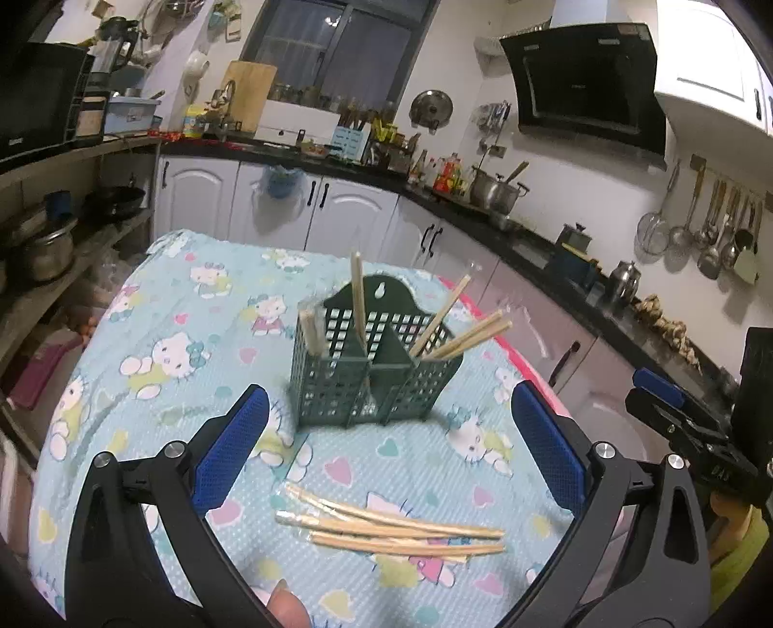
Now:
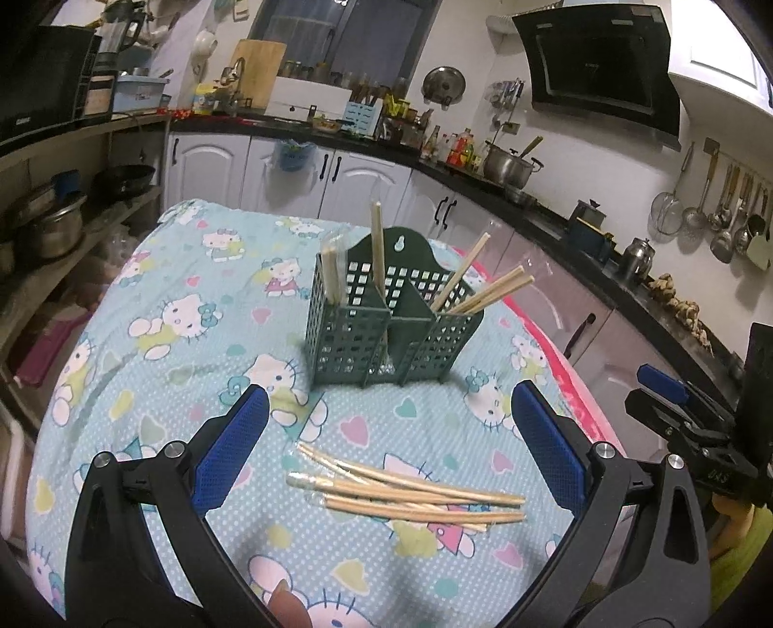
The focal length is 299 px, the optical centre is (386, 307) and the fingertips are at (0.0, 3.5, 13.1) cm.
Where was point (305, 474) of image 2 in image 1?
[292, 513]
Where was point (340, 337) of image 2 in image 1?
[322, 384]
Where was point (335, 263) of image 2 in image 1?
[314, 323]
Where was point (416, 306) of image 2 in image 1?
[396, 352]
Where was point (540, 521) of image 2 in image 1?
[520, 552]
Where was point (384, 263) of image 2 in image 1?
[365, 310]
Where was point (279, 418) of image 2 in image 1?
[266, 459]
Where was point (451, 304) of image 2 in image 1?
[432, 346]
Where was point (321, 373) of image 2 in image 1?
[305, 416]
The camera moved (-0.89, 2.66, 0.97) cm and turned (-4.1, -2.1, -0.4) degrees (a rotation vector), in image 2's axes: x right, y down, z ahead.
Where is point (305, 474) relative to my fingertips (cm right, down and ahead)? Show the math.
Same point in image 1: (292, 513)
Lens distortion: too large to triangulate
Depth by eye ≈ 21.8 cm
Right of the camera ≈ -6.8 cm
Down from the camera ≈ 14.2 cm
From the fingertips = (right, down, depth) - fingertips = (-6.8, 14.2, 21.8) - (0.0, 3.5, 13.1) = (-6.8, 10.7, 8.7) cm
Between the fingers? no
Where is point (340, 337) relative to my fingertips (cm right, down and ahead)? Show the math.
Same point in image 1: (322, 384)
Lens distortion: too large to triangulate
Depth by eye ≈ 27.5 cm
Right of the camera = (x - centre x) · depth / focal length = (340 - 386) · 27.5 / 299 = -4.2 cm
Down from the camera = (y - centre y) · depth / focal length = (337 - 307) · 27.5 / 299 = 2.8 cm
From the fingertips = (right, down, depth) - fingertips = (-4.2, 2.8, 27.5) - (0.0, 3.5, 13.1) = (-4.2, -0.7, 14.4) cm
Between the fingers? no
